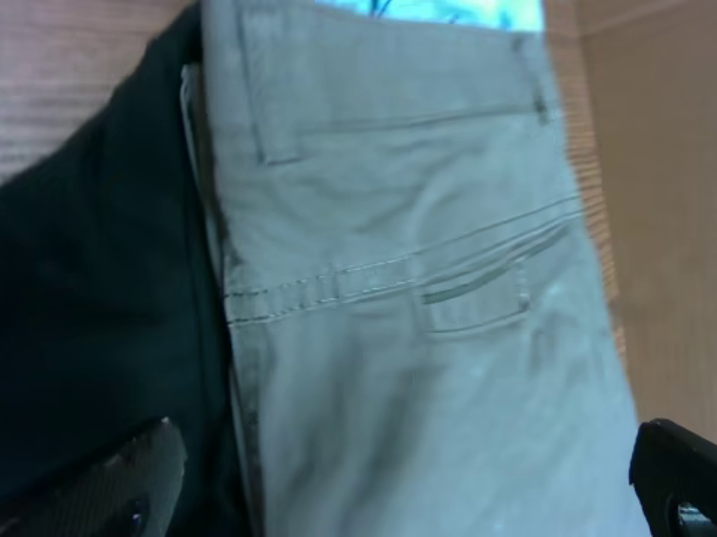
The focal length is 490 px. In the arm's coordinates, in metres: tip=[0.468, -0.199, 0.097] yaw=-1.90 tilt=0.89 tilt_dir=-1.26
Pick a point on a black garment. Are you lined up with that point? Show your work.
Black garment: pixel (79, 336)
Going straight down, the gripper lands at: (239, 391)
Error right in the image ~ -0.036 m
Error up in the image ~ 0.016 m
Image right, in the arm's axes = (cos(yaw), sin(yaw)) = (cos(-1.90), sin(-1.90)) = (-0.323, -0.946)
Image up, in the arm's axes = (-sin(yaw), cos(yaw)) = (0.946, -0.323)
Move = error right * image right + error up * image up = -0.036 * (-0.323, -0.946) + 0.016 * (0.946, -0.323) = (0.027, 0.029) m
Target = tip + move = (0.468, -0.199) + (0.027, 0.029) = (0.495, -0.170) m
Length of the move = sqrt(0.027**2 + 0.029**2) = 0.040 m
Lined up (within 0.02 m)? 0.040 >= 0.02, so no
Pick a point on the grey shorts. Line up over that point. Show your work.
Grey shorts: pixel (435, 402)
Going straight down, the gripper lands at: (239, 391)
Error right in the image ~ 0.069 m
Error up in the image ~ -0.011 m
Image right, in the arm's axes = (cos(yaw), sin(yaw)) = (cos(-1.90), sin(-1.90)) = (-0.323, -0.946)
Image up, in the arm's axes = (-sin(yaw), cos(yaw)) = (0.946, -0.323)
Move = error right * image right + error up * image up = 0.069 * (-0.323, -0.946) + (-0.011) * (0.946, -0.323) = (-0.033, -0.062) m
Target = tip + move = (0.468, -0.199) + (-0.033, -0.062) = (0.435, -0.261) m
Length of the move = sqrt((-0.033)**2 + (-0.062)**2) = 0.070 m
Lined up before moving (within 0.02 m)? 0.070 >= 0.02, so no
